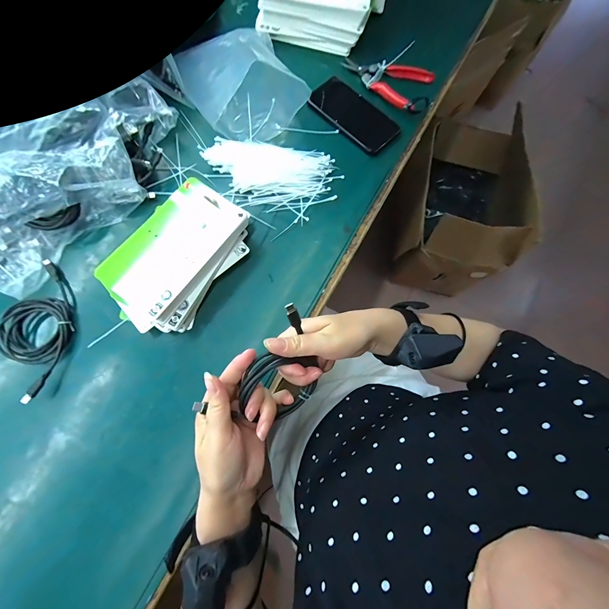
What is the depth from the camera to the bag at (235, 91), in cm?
47.4
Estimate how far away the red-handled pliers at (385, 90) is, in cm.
48.9
